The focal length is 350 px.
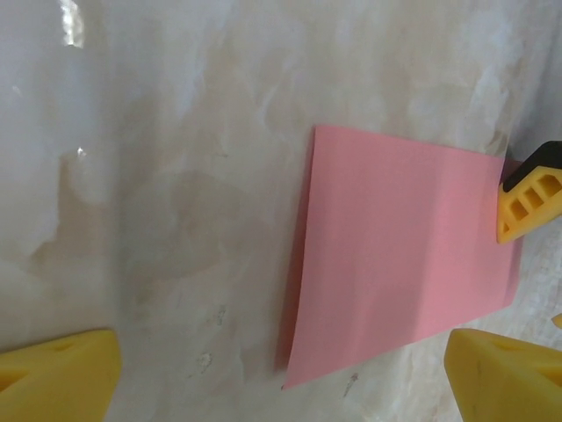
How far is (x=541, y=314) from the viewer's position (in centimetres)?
30.1

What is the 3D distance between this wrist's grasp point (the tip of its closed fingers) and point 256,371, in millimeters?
38

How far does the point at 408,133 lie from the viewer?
134 mm

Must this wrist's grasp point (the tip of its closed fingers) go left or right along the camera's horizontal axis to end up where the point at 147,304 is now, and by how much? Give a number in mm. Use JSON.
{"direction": "left", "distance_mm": 37}

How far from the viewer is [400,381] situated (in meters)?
0.188

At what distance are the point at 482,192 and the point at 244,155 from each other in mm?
142

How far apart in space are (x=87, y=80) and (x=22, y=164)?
0.022 metres

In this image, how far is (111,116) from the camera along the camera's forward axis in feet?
0.251

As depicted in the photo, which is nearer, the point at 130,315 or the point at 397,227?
the point at 130,315

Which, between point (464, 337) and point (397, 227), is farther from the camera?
point (397, 227)

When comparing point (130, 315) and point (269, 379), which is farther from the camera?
point (269, 379)

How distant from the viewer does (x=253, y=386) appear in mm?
125

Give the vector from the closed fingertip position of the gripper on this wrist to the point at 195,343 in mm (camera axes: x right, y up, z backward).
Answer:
(-27, -4, -12)

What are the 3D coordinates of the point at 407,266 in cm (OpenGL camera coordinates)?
(5.8, -2.4, -15.9)

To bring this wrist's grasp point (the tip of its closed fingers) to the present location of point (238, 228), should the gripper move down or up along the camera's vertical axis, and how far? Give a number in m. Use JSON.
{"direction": "up", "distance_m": 0.031}

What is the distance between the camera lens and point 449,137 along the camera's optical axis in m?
0.149

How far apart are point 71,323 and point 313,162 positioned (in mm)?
81

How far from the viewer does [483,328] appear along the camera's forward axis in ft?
0.771

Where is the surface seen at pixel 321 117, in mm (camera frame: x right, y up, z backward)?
(13, 30, -108)

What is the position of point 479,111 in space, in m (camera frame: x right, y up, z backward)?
(0.091, 0.047, -0.157)

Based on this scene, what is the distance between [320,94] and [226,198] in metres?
0.043

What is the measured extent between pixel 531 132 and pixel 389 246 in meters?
0.120

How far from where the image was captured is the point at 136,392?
0.323 ft

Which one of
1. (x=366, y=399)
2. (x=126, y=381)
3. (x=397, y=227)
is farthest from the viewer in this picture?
(x=366, y=399)

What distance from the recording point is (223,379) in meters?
0.116

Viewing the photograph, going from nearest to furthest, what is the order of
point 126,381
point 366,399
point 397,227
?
point 126,381
point 397,227
point 366,399

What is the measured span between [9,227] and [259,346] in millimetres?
82
